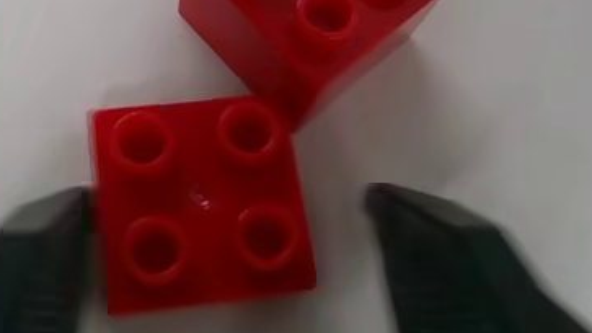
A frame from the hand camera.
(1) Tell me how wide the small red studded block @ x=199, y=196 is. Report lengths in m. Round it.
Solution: 0.03 metres
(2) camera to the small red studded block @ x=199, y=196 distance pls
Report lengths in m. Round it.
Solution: 0.09 metres
